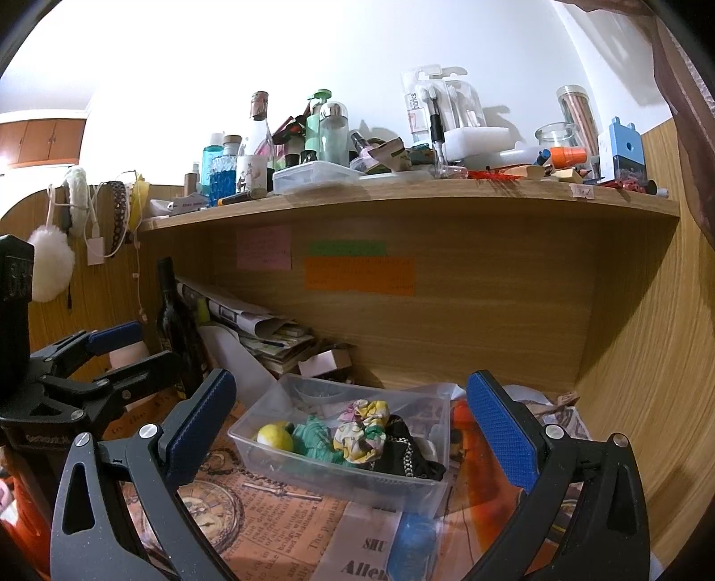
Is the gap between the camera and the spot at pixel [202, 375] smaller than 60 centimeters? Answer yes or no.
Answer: Yes.
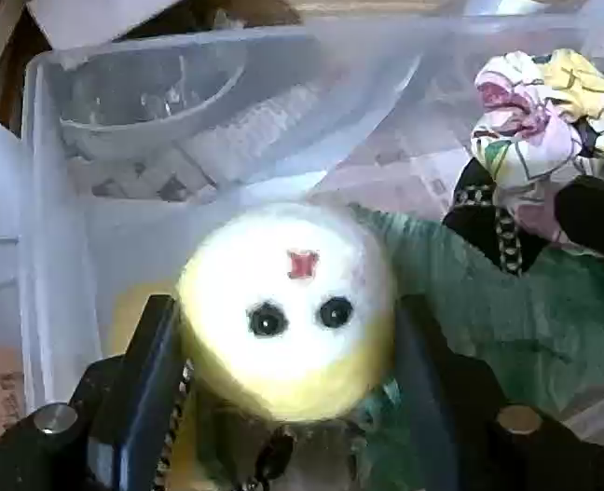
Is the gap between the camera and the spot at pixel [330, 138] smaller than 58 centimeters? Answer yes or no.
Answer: Yes.
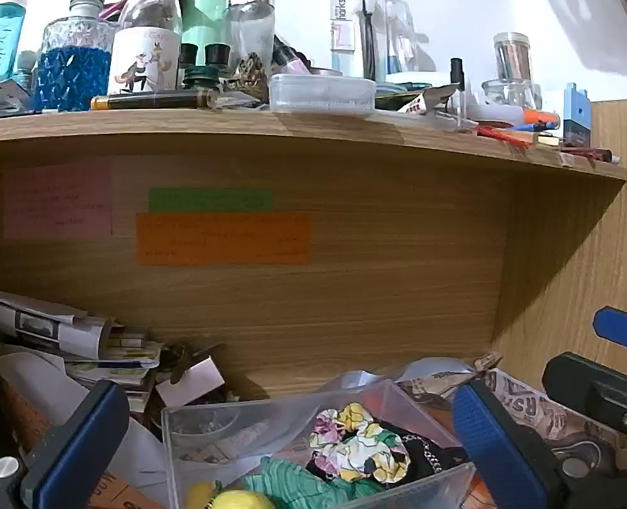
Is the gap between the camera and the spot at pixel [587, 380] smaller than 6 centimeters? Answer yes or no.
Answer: No.
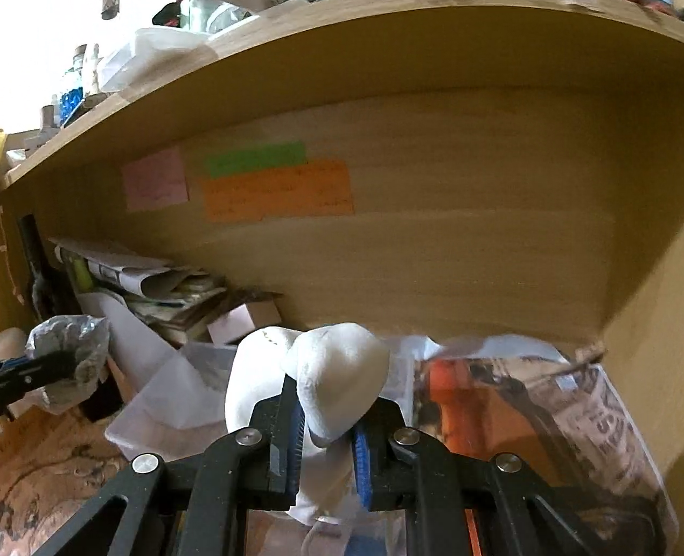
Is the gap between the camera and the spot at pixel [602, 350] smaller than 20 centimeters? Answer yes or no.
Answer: No.
